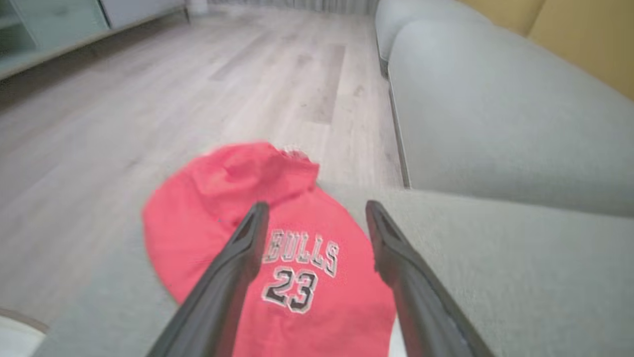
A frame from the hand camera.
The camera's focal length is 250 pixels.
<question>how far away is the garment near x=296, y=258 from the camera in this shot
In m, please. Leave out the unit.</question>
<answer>0.192</answer>
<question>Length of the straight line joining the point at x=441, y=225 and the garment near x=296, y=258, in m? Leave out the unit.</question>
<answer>0.157</answer>
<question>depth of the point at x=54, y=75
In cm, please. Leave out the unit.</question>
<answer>138.2</answer>
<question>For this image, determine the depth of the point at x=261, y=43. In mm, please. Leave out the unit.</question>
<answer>1913</answer>
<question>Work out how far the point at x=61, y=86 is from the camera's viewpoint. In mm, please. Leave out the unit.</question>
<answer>1272</answer>
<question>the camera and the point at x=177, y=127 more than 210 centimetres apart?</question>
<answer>no</answer>
